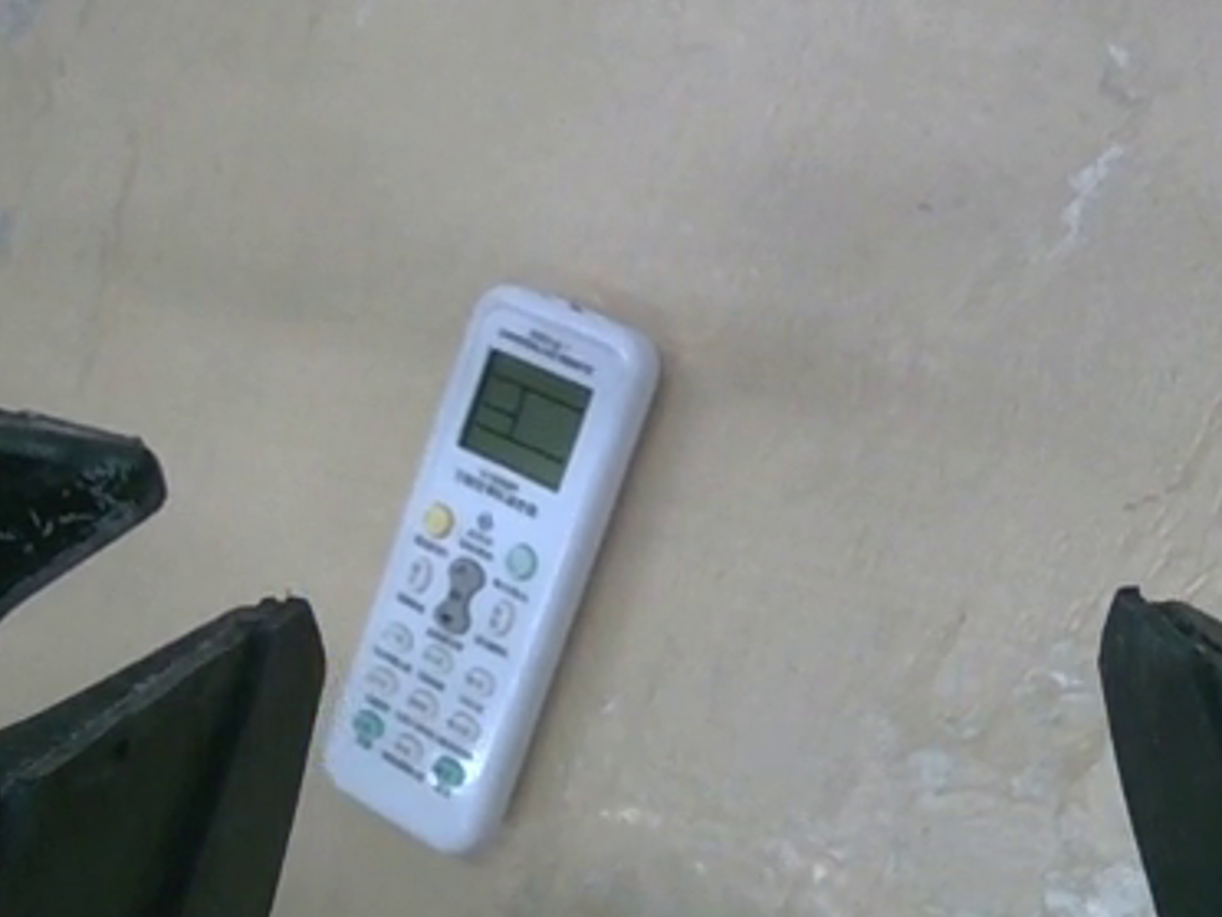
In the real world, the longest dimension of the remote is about 131 millimetres.
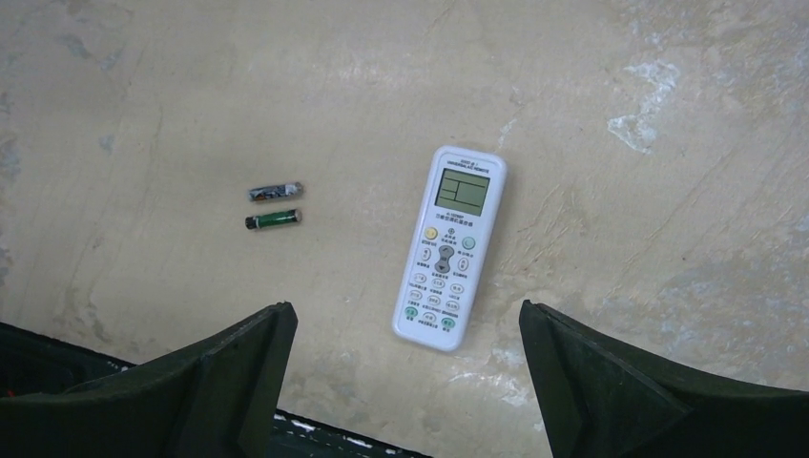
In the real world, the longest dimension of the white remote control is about 129 millimetres.
